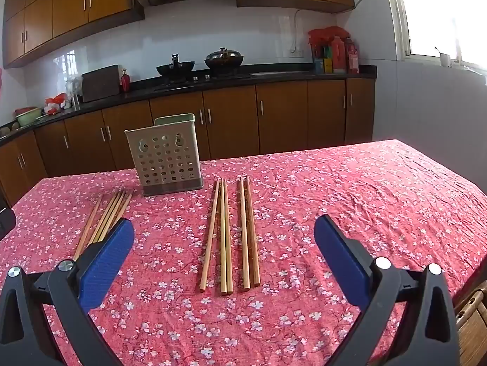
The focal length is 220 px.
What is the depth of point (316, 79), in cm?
149.5
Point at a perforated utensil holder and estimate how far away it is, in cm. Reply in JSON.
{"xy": [165, 155], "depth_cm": 39.9}
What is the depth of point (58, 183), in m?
0.506
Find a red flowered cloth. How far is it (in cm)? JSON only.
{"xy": [383, 210], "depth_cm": 29.1}
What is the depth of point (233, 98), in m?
1.488
